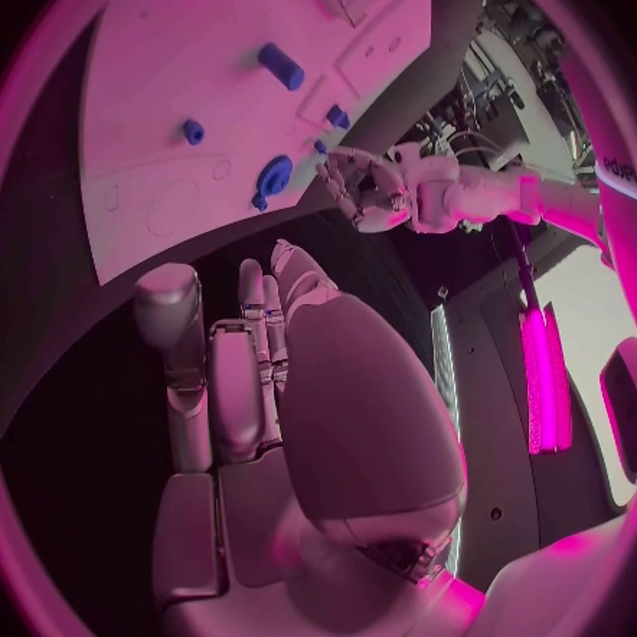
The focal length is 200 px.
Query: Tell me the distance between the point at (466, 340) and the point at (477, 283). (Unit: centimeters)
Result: 104 centimeters
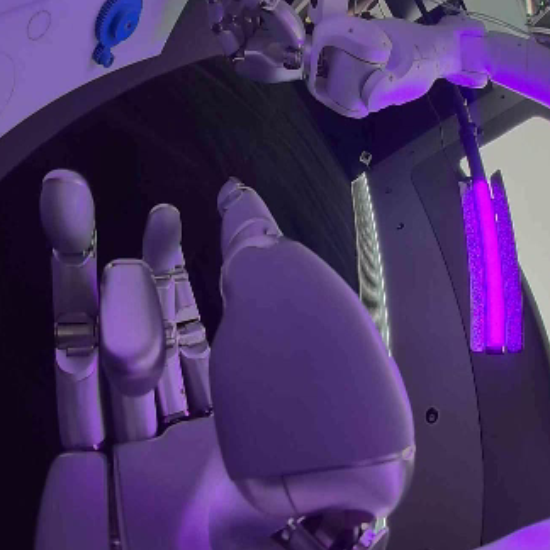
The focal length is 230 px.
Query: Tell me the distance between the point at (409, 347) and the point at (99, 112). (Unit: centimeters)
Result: 203 centimeters
